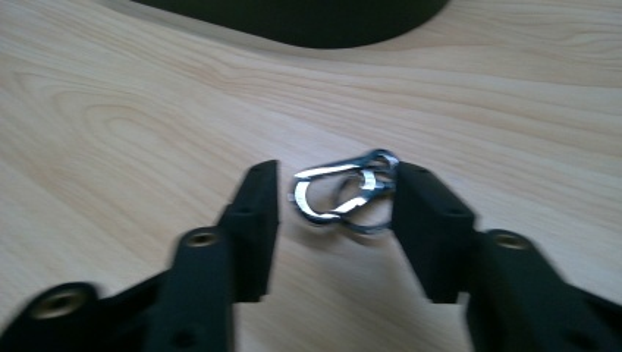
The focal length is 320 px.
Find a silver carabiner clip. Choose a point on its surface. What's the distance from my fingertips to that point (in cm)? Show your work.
Where the fingertips would meet: at (335, 194), depth ≈ 11.2 cm
Silver carabiner clip: at (379, 162), depth ≈ 12.3 cm
Ahead = object depth - fingertip depth = 12.3 - 11.2 = 1.1 cm
Right of the fingertips ≈ 1.8 cm
Down from the fingertips ≈ -1.2 cm
Distance = sqrt(ahead^2 + right^2 + down^2) = sqrt(1.1^2 + 1.8^2 + (-1.2)^2) = 2.4 cm
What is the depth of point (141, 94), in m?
0.184
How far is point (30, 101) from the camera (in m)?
0.195
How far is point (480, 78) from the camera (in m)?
0.156
